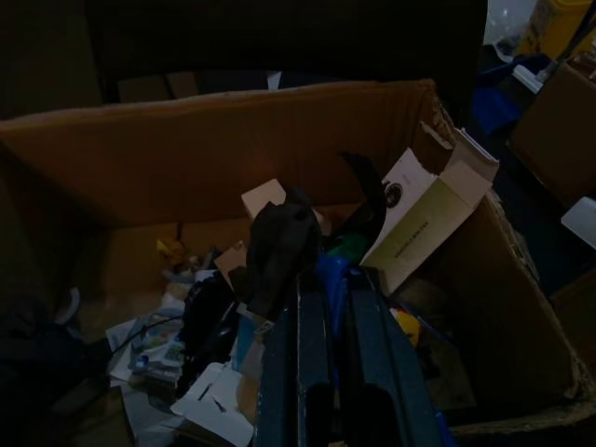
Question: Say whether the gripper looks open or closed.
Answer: The gripper looks closed, or nearly so, with its long fingers close together.

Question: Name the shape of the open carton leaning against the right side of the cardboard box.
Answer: Rectangular box shape

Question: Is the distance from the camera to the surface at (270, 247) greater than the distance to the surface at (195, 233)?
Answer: No

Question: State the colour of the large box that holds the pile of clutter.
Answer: The large box is brown.

